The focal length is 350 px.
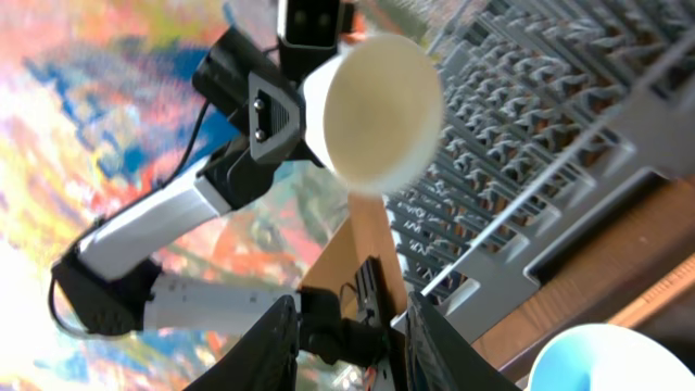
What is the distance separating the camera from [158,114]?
2.840 feet

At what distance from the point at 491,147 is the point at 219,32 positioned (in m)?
0.654

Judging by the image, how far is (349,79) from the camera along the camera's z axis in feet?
0.534

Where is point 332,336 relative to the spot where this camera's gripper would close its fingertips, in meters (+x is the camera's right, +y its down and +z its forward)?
(-0.016, 0.165, 0.401)

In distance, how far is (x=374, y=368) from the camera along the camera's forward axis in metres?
0.515

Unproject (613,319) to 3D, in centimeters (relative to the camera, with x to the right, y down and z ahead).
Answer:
(23.0, 10.8, 29.8)

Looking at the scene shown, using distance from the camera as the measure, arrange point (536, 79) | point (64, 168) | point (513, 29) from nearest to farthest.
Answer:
point (536, 79) < point (513, 29) < point (64, 168)

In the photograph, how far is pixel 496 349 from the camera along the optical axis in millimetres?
390

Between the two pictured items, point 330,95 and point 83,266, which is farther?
point 83,266

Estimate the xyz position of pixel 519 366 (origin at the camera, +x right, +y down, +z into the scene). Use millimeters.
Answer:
(176, 174, 351)

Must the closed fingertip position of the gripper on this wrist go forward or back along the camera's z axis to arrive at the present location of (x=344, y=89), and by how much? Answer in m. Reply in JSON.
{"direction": "forward", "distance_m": 0.069}

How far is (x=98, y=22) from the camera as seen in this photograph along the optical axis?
0.778m

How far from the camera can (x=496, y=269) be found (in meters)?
0.363

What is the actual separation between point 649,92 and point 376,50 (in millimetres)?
247

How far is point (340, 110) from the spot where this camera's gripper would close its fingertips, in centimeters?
10.3

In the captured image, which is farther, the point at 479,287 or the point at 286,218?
the point at 286,218

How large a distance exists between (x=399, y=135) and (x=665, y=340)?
0.892 ft

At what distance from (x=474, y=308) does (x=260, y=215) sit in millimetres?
729

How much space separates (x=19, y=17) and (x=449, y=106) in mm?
942

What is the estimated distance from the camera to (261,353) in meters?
0.066

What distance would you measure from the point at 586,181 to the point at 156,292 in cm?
48.3

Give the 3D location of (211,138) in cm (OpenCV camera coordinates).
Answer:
(-30.6, -12.8, 81.0)

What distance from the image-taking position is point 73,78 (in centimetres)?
82.3

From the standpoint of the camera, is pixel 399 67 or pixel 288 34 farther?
pixel 288 34

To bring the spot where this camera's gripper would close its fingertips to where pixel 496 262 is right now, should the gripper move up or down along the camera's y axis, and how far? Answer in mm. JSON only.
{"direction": "down", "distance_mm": 35}

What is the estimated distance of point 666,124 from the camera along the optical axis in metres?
0.282

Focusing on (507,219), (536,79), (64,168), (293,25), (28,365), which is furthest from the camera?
(28,365)
